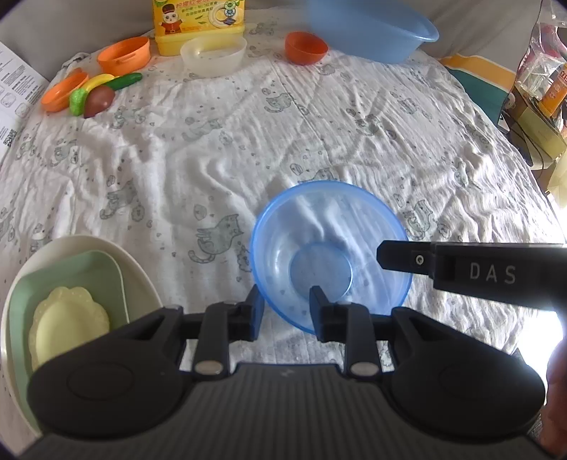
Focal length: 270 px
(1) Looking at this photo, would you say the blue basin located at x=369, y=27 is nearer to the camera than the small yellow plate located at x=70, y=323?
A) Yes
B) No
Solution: B) No
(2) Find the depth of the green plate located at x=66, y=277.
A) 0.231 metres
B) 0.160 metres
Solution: B) 0.160 metres
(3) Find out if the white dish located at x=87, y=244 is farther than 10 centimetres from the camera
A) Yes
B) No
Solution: A) Yes
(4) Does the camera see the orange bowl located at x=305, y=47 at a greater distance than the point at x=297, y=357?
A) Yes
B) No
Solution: A) Yes
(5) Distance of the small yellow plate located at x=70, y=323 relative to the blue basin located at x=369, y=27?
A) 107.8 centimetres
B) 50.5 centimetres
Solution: B) 50.5 centimetres
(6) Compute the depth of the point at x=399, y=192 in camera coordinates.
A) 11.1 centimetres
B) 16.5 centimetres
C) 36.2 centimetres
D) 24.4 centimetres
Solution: D) 24.4 centimetres
